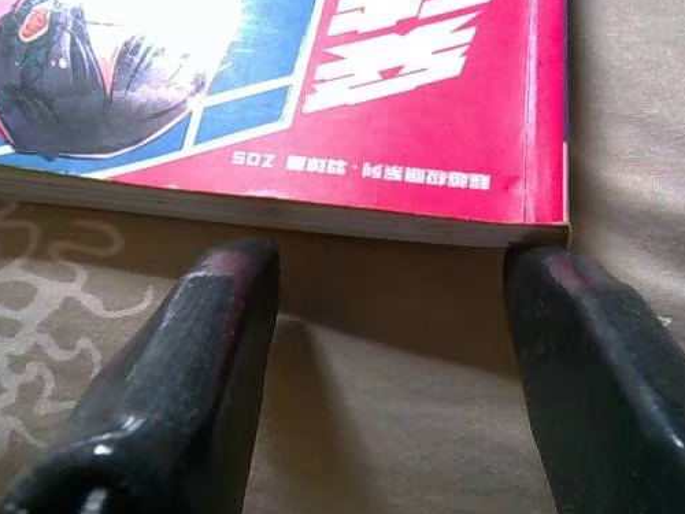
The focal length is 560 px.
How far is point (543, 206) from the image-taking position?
92mm

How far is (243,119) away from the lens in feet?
0.350

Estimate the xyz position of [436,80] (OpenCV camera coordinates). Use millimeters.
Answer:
(18, -35, 104)

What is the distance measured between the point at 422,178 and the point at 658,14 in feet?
0.228

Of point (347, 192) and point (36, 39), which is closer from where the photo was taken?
point (347, 192)

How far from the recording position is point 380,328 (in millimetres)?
106

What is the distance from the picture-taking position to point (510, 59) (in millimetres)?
105

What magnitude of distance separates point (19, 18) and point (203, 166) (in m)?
0.061

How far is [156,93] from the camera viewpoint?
0.365ft

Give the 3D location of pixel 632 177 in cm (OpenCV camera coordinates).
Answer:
(5.6, -1.5, 10.4)

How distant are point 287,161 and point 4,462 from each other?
0.257 ft

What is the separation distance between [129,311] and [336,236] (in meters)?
0.044

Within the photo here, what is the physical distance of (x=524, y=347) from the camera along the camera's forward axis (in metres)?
0.093

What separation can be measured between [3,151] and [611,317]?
114 millimetres

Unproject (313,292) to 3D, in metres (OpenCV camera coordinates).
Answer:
(-0.006, 0.007, 0.109)

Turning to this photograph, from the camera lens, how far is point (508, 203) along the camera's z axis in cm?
9.3

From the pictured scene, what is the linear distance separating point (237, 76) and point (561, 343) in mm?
80

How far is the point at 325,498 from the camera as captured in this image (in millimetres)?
101

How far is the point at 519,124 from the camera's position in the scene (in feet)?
0.326
